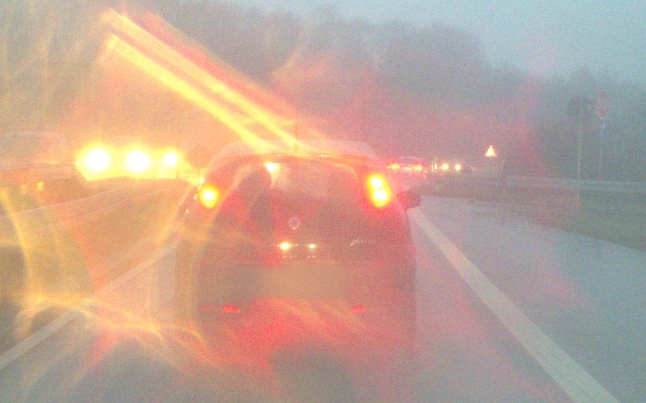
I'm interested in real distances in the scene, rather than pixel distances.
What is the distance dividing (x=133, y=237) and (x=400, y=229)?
65.7 inches

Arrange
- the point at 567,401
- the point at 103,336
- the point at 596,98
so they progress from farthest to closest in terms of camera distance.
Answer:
the point at 596,98 → the point at 103,336 → the point at 567,401

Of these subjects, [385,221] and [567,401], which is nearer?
[567,401]

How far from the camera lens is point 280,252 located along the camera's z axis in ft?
42.4

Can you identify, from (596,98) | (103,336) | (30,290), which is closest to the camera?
(103,336)

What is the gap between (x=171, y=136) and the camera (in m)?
12.9

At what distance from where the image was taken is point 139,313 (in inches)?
507

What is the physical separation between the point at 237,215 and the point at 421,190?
45.9 inches

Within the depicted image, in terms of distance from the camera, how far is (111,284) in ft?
42.4

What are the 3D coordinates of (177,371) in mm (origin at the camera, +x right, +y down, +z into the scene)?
(-882, 1025, 12652)

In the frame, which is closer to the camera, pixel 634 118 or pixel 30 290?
pixel 30 290

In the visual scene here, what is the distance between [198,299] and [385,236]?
48.6 inches

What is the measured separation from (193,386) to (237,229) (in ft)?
3.29

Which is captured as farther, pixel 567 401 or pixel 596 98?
pixel 596 98

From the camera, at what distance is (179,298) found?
1291 cm

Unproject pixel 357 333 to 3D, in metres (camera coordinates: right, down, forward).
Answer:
(0.21, 0.82, 12.89)

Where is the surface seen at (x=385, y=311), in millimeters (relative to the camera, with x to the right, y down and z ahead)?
(389, 684, 12999)

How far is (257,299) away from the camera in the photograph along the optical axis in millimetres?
12889

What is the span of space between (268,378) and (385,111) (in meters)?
1.81

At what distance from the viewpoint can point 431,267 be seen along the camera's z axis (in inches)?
506

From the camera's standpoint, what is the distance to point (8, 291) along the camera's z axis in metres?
17.9

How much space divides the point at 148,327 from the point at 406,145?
196cm

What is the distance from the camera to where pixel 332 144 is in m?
13.0
